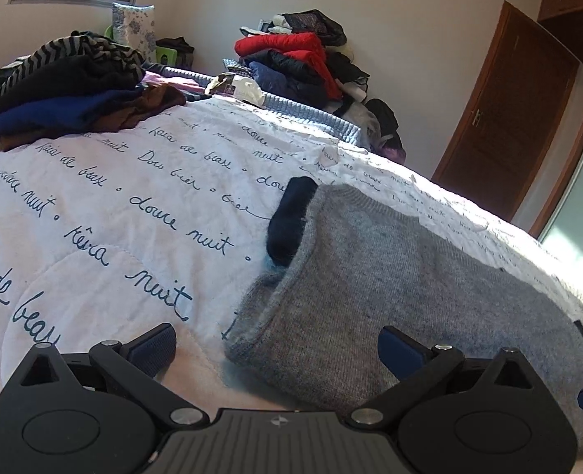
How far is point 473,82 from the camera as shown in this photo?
194.1 centimetres

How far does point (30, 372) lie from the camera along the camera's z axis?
5.7 cm

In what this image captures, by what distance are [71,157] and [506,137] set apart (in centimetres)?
280.6

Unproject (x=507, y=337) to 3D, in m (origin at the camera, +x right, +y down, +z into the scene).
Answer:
(0.180, 0.079, 0.198)

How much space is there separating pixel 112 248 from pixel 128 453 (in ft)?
0.522

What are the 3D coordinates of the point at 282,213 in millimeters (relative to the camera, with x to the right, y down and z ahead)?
(-7, -19, 247)

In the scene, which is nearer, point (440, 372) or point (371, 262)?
point (440, 372)

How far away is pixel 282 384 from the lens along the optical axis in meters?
0.130

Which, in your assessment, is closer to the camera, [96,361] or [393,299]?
[96,361]

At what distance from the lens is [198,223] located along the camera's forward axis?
0.231 meters

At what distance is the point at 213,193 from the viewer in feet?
0.899

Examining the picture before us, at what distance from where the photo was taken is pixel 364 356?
0.531 feet

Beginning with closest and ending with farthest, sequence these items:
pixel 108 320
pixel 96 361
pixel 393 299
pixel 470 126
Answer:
pixel 96 361, pixel 108 320, pixel 393 299, pixel 470 126

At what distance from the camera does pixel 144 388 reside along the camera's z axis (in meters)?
0.063

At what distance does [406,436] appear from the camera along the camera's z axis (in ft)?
0.160

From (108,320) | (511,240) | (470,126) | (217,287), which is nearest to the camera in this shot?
(108,320)

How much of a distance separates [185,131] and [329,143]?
316 mm

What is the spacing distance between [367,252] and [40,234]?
24.4 centimetres

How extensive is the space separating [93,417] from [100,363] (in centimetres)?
2.7

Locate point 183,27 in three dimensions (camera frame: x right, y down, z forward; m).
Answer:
(-0.926, -1.885, 2.146)

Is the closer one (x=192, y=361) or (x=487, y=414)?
(x=487, y=414)

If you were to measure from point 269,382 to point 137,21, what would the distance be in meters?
2.339

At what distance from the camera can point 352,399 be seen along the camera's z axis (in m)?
0.132
